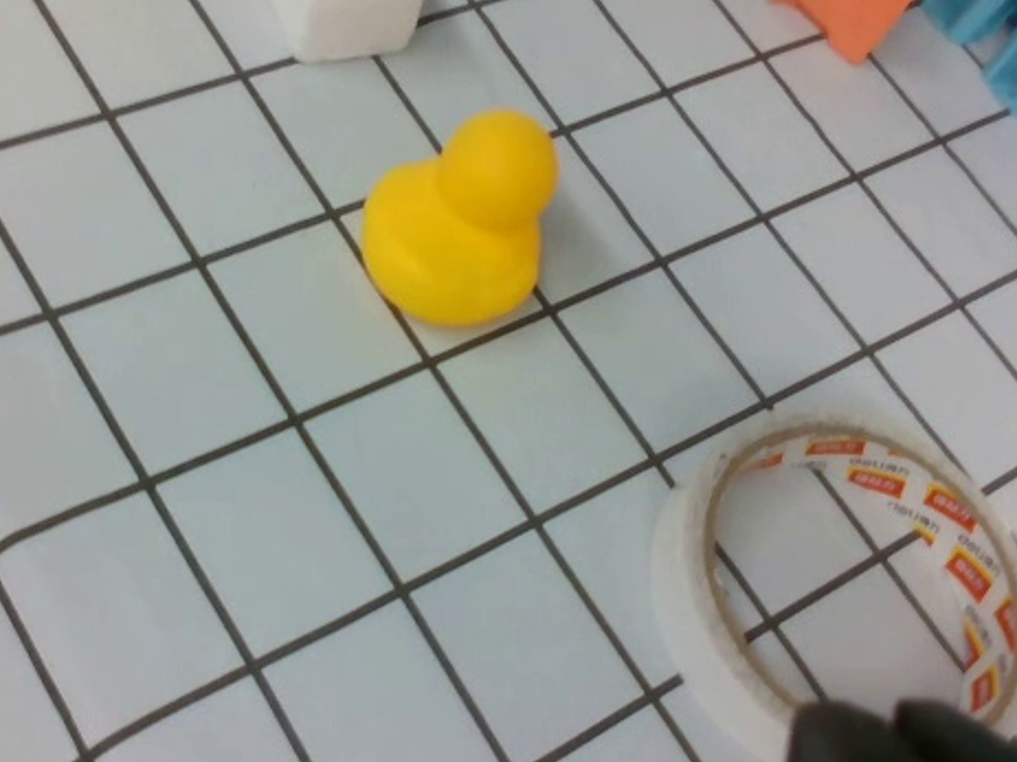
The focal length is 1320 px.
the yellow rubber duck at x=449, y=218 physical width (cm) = 4.3
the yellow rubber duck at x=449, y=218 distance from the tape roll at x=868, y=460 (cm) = 12.3
